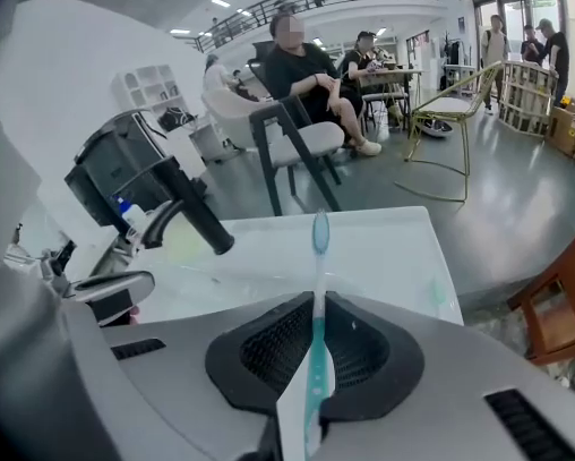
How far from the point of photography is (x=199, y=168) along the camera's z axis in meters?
2.38

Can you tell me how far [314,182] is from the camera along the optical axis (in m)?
1.23

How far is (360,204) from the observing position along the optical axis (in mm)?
916

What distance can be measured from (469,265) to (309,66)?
54.81 inches

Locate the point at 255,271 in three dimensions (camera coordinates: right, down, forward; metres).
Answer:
(-0.049, 0.062, 0.261)

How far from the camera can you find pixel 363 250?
0.21 meters

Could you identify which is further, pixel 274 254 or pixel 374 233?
pixel 274 254

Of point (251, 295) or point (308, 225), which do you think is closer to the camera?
point (251, 295)

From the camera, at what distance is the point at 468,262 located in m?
0.47

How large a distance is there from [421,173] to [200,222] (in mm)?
1259

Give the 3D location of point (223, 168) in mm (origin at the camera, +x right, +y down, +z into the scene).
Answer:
(-910, -841, 2273)

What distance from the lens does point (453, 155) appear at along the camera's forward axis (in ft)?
2.90

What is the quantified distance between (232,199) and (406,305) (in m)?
1.53

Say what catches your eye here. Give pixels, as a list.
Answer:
- teal toothbrush [317, 263]

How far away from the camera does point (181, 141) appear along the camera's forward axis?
80.81 inches

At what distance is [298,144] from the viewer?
20.92 inches

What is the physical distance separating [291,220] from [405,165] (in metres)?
1.19

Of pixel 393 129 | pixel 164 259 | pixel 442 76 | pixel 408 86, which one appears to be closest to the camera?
pixel 164 259
